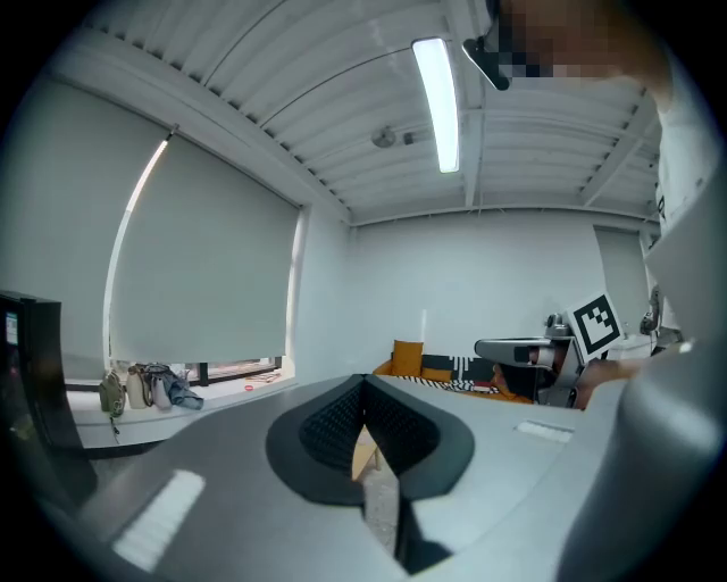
| lens-to-spot at (367, 372) distance (metres) | 2.54 |
| lens-to-spot at (432, 280) distance (metres) | 2.39 |
| lens-to-spot at (341, 214) distance (metres) | 2.66 |
| lens-to-spot at (252, 194) distance (metres) | 1.56 |
